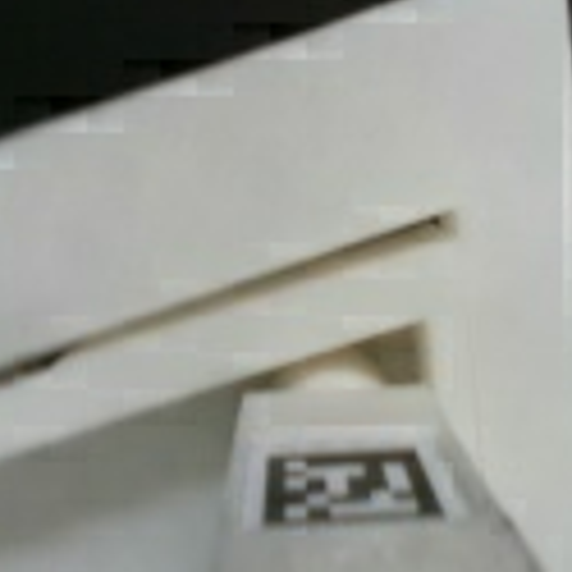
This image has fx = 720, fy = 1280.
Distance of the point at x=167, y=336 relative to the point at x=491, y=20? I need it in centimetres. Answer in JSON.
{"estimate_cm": 6.0}
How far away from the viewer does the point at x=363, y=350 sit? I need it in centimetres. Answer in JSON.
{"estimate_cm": 12.8}
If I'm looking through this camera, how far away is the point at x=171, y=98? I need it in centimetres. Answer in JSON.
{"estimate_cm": 11.9}
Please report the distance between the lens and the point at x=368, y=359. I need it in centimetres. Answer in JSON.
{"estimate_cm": 12.9}
